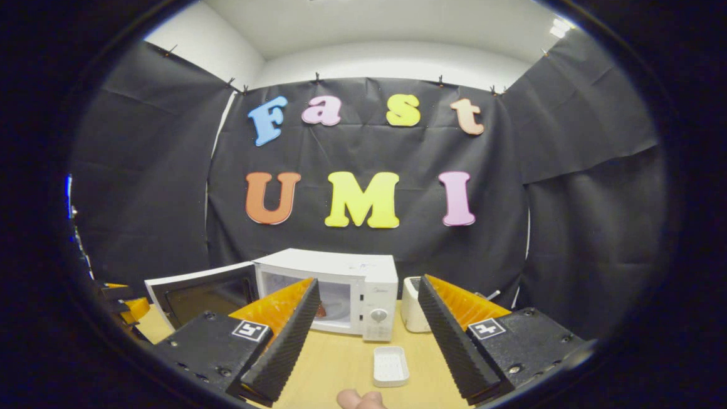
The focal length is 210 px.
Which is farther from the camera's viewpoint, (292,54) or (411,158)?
(292,54)

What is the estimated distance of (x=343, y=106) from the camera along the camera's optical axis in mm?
1053

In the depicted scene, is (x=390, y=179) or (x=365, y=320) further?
(x=390, y=179)

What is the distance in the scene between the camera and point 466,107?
982 millimetres

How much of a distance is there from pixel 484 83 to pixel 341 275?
162.3cm

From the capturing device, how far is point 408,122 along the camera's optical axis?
101.3 centimetres

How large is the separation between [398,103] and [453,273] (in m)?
1.10

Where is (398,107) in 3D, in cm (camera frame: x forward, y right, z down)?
(102.9, 20.8, -63.5)

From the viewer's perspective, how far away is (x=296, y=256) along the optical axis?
658 millimetres

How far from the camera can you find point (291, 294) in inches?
4.56

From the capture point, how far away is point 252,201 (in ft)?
3.08

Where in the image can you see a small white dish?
(391,366)

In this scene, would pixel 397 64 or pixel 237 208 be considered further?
pixel 397 64

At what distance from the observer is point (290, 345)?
71 mm

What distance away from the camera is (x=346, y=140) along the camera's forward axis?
3.348 ft

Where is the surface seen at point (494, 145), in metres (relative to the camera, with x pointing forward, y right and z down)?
(0.911, 0.737, -0.368)

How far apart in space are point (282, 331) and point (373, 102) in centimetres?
122.3

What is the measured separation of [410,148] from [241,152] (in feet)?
3.09

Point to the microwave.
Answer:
[333, 286]
